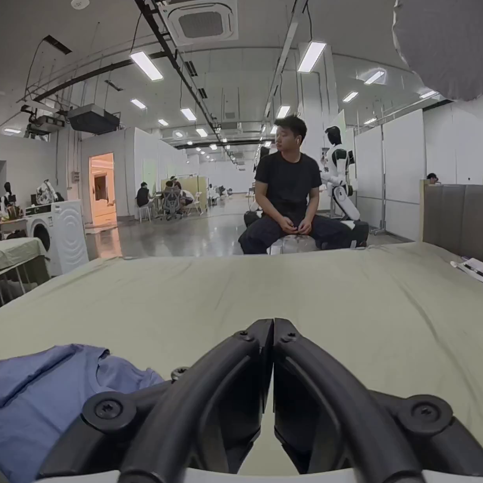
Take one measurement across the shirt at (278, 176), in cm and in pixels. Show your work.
True span ≈ 42.9 cm
Edge pixels: (257, 165), (309, 193)
Span in the image = √((309 − 257)² + (193 − 165)²) = 59 px
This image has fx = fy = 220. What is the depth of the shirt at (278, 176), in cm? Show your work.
Distance = focal length × true span / span in the image = 220 × 42.9 / 59 = 160.0 cm
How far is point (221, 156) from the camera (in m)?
7.302
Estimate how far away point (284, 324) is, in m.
0.096
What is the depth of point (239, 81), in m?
6.062
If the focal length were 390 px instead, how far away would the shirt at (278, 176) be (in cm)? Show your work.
Distance = focal length × true span / span in the image = 390 × 42.9 / 59 = 283.6 cm
